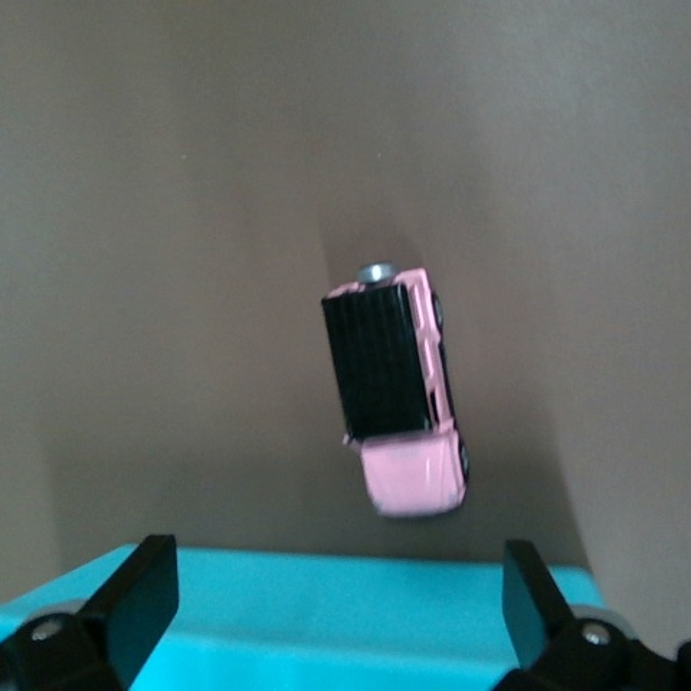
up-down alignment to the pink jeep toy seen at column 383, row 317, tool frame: Up 2.5 in.
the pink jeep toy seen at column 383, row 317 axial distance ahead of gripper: 3.9 in.
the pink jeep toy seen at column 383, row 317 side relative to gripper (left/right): Right.
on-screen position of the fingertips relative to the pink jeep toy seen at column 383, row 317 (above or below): Below.
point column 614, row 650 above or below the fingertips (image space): Below.
